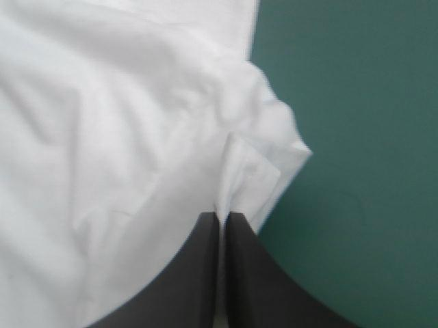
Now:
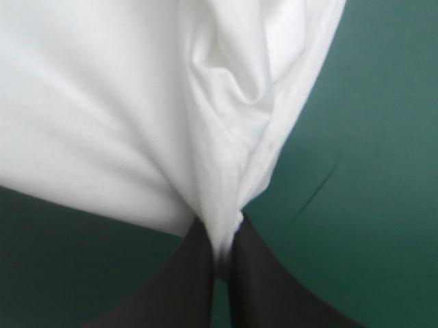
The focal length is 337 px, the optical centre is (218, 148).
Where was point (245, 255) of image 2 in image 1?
on the gripper
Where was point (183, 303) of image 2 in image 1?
on the gripper
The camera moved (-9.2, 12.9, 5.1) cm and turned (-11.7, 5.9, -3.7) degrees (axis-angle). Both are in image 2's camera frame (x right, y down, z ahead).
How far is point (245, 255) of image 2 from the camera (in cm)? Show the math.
Same point in image 1: it moves with the camera, so can't triangulate
Estimated depth: about 8.9 cm
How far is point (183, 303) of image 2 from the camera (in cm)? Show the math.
Same point in image 1: it moves with the camera, so can't triangulate
Estimated depth: about 6.7 cm
